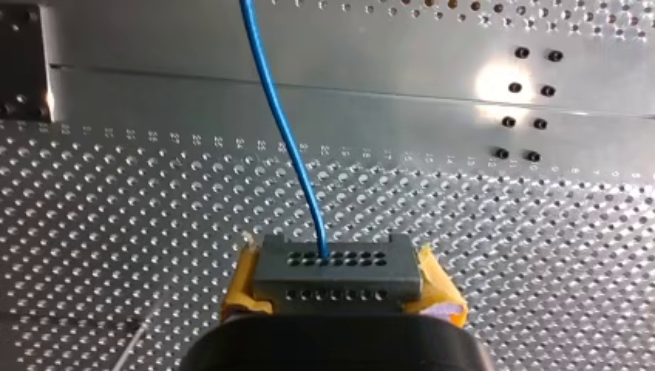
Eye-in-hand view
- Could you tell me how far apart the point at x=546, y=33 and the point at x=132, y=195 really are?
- 406 millimeters
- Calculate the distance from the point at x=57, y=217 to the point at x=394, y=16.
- 369 millimeters
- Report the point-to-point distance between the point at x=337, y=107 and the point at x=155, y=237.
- 221 millimeters
